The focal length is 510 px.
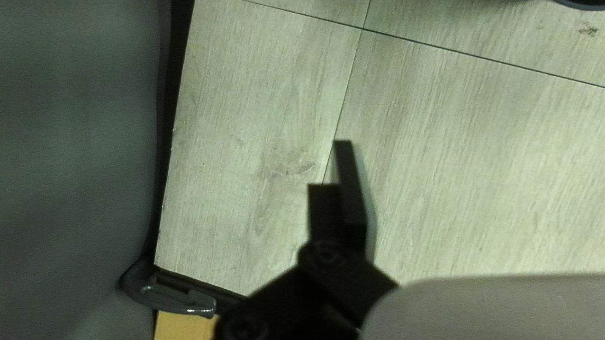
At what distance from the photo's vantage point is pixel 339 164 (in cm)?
13.1

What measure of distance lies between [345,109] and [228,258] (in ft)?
0.656

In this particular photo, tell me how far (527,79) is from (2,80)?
0.396 m

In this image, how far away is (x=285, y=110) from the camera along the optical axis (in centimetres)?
47.6

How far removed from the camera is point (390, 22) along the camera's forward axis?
1.430 feet

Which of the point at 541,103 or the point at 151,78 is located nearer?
the point at 541,103

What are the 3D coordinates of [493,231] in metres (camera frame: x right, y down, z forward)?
(0.173, 0.056, 0.465)

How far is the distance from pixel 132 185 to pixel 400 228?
260mm

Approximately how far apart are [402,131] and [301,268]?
37.0 centimetres

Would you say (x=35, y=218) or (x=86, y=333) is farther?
(x=86, y=333)

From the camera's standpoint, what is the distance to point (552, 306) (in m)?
0.076

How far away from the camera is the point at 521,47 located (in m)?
0.420

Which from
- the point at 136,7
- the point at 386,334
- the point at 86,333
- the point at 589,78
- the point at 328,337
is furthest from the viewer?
the point at 86,333

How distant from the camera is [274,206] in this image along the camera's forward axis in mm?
504

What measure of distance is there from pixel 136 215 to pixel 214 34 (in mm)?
196

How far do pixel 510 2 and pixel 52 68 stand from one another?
1.179 feet

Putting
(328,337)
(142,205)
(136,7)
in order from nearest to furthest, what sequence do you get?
(328,337), (136,7), (142,205)

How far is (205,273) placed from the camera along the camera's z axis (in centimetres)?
54.2

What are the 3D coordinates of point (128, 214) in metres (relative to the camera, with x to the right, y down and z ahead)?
(-0.171, 0.044, 0.501)

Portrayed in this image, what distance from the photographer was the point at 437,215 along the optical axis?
0.472 m

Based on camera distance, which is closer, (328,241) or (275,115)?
(328,241)

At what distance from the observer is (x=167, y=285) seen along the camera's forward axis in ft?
1.751

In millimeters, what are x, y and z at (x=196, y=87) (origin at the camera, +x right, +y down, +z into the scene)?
(-102, -79, 489)
